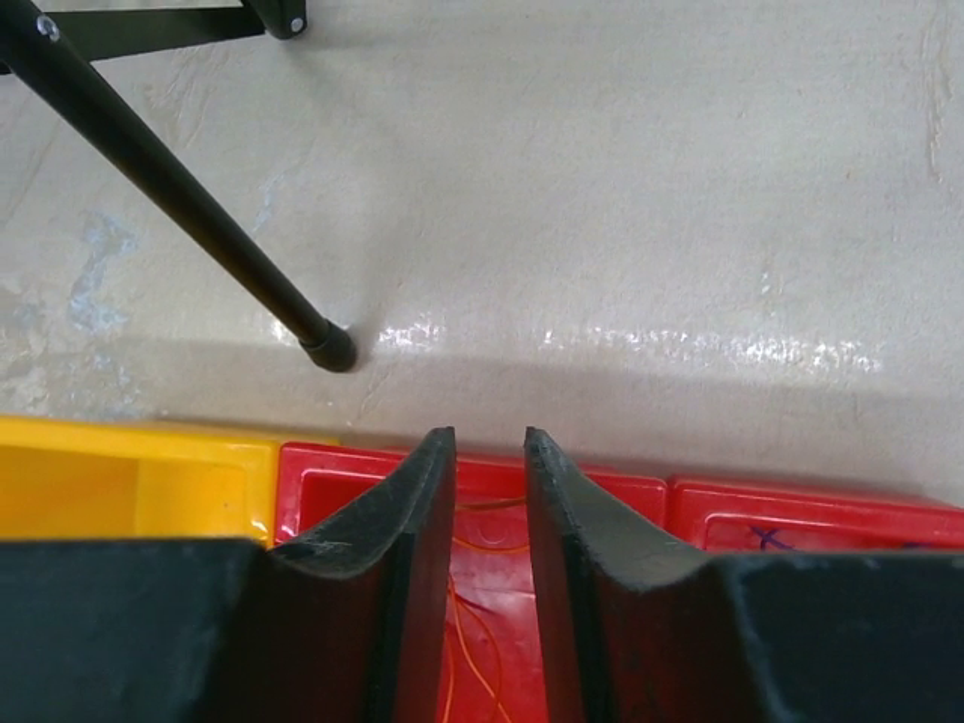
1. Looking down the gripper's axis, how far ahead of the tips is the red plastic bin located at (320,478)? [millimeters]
10 mm
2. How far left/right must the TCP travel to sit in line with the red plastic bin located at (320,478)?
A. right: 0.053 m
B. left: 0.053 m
B. left: 0.053 m
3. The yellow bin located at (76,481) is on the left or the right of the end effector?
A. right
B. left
B. left
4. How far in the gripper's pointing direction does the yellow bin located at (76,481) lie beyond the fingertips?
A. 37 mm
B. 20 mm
A. 37 mm
